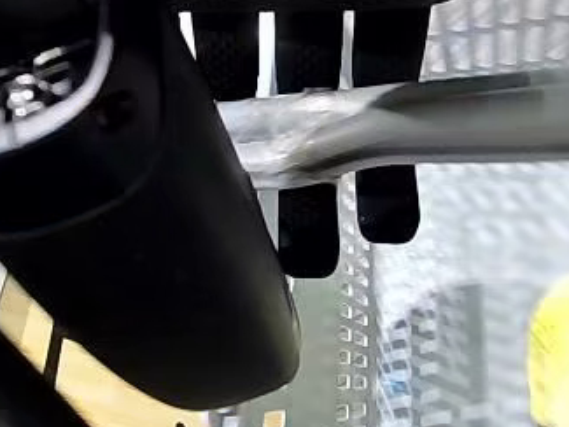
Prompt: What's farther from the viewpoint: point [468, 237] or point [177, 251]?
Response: Point [468, 237].

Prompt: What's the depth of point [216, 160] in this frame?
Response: ~6.3 cm.

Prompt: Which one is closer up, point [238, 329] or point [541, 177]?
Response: Point [238, 329].

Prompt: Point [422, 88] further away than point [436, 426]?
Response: Nope.

